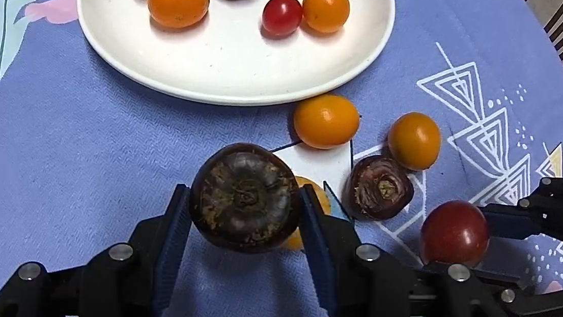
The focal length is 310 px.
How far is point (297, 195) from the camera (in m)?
0.11
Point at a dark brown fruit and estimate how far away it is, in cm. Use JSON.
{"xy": [246, 200], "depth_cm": 10.5}
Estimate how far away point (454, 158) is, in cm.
19.8
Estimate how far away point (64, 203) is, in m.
0.18
